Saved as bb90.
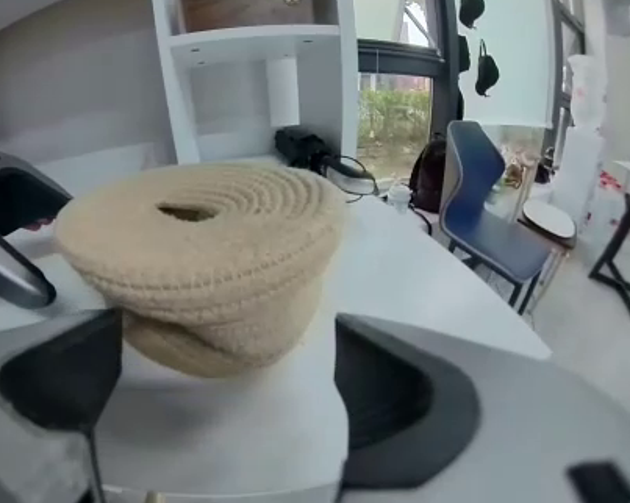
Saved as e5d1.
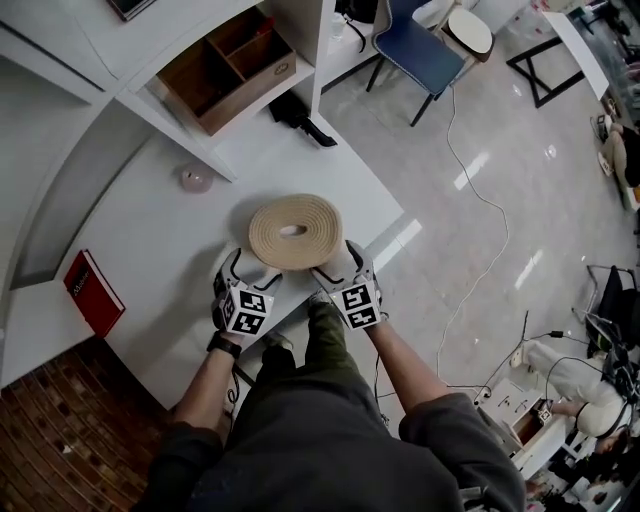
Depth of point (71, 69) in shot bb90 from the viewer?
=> 0.279 metres
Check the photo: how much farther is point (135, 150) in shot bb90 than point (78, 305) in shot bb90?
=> 0.273 metres
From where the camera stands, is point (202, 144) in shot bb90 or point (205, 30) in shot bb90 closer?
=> point (205, 30) in shot bb90
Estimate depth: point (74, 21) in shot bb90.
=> 0.206 metres
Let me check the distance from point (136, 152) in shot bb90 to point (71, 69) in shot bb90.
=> 0.345 metres
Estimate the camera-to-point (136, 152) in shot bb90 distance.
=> 0.427 metres
